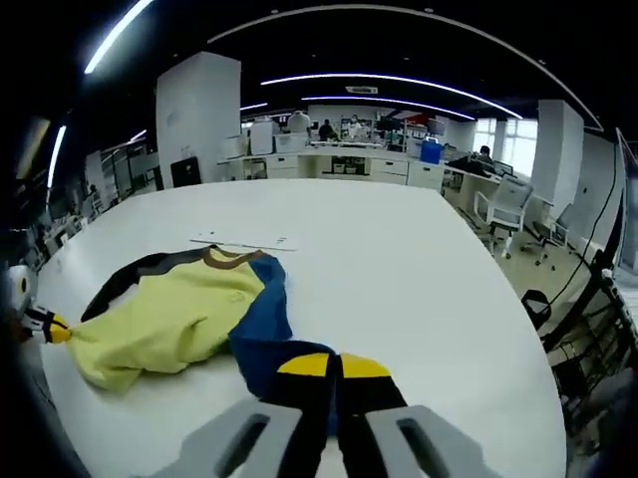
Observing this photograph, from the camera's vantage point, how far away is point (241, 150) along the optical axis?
2198 mm

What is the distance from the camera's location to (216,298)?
0.930 feet

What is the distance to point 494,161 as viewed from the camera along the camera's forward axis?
8.862 ft

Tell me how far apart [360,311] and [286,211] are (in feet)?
1.334

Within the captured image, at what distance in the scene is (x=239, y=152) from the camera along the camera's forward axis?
218.1cm

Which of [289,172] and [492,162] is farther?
[492,162]

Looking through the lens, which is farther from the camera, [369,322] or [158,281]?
[158,281]

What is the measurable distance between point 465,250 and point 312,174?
2521 millimetres

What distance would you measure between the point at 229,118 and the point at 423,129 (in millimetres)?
4720

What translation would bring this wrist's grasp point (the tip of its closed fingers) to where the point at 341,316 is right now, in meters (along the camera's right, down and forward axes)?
(0.004, 0.024, 0.142)

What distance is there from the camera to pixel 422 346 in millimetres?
223

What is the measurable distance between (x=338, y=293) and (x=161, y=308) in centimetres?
29.0

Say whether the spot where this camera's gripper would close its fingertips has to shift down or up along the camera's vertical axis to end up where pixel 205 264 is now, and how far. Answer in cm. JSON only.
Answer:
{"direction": "up", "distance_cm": 3.9}

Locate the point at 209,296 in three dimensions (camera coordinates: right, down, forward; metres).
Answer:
(-0.187, 0.063, 0.286)

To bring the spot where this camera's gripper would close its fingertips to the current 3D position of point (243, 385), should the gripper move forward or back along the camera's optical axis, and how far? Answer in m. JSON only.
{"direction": "forward", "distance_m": 0.052}

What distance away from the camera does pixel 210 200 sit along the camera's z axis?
725 mm

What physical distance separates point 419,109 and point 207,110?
556.0 centimetres

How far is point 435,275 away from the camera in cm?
34.0

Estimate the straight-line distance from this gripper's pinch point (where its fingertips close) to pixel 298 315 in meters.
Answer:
0.155

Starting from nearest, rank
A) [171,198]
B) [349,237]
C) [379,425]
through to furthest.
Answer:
[379,425]
[349,237]
[171,198]

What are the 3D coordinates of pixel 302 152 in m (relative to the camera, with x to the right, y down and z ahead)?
(-0.295, -1.127, 2.089)

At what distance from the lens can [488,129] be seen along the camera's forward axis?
11.528 ft

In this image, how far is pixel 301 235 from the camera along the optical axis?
1.505 ft

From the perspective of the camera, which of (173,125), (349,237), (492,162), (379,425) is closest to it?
(379,425)

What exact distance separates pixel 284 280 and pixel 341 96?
253.86 inches

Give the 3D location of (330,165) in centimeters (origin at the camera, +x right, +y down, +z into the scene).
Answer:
(1.9, -201.6, 439.8)
